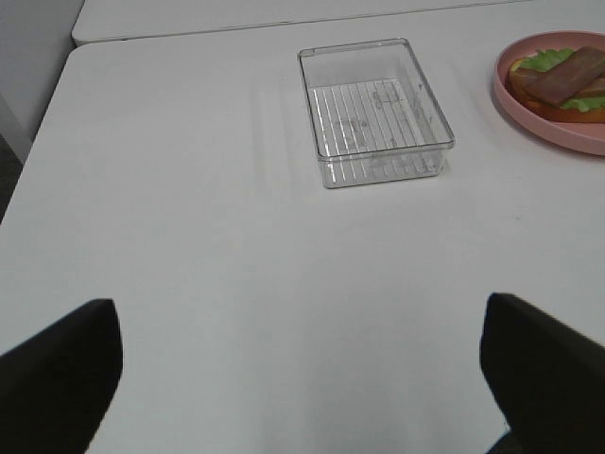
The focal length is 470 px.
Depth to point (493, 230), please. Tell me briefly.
From the viewpoint of this photo, point (493, 230) is 437 mm away.
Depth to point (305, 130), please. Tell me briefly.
From the viewpoint of this photo, point (305, 130) is 543 mm away.
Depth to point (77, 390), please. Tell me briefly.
From the viewpoint of this photo, point (77, 390) is 99 mm away.
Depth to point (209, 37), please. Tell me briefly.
From the viewpoint of this photo, point (209, 37) is 683 mm away.
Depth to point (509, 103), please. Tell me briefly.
From the viewpoint of this photo, point (509, 103) is 522 mm away.
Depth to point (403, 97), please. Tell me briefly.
From the viewpoint of this photo, point (403, 97) is 569 mm away.
